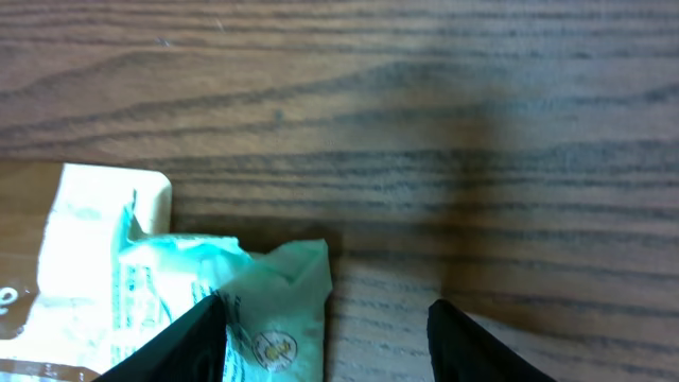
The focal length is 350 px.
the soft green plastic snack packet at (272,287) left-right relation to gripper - Left
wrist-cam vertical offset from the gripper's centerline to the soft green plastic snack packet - 0.4 inches up
